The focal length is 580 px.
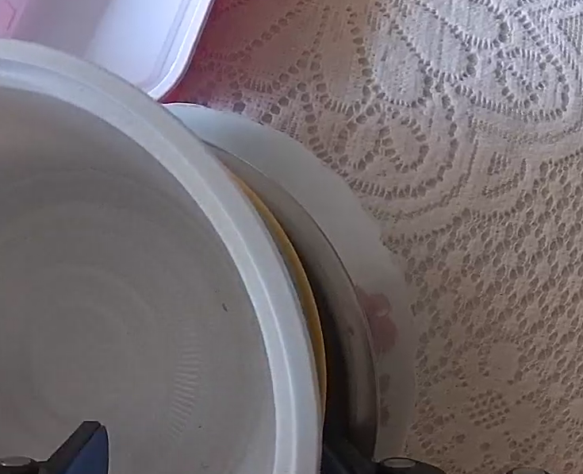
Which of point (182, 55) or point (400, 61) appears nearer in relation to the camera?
point (182, 55)

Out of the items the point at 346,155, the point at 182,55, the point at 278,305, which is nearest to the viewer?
the point at 278,305

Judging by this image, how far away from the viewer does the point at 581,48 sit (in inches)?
9.72

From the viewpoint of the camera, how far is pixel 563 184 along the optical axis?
23.8 centimetres

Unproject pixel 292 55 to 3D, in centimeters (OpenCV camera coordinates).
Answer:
(0.2, -7.9, 25.2)

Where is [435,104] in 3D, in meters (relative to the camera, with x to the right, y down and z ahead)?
(0.063, -0.057, 0.246)

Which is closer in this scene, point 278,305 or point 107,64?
point 278,305

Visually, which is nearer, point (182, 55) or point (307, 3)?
point (182, 55)

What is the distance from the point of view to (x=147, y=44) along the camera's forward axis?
255 mm

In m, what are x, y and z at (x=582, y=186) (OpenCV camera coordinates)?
(0.129, -0.024, 0.239)

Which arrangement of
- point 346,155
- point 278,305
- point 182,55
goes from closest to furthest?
point 278,305, point 182,55, point 346,155

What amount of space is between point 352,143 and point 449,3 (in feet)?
0.28

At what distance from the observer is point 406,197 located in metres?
0.24

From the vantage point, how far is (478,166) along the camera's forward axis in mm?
241

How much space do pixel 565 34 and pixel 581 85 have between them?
1.01 inches

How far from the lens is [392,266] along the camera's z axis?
9.30 inches

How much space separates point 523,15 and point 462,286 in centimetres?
13.1

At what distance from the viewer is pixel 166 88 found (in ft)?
0.70

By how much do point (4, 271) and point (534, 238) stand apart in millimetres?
201

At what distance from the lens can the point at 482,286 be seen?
23.4cm

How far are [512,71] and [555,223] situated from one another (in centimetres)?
6.9

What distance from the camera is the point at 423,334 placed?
232 millimetres
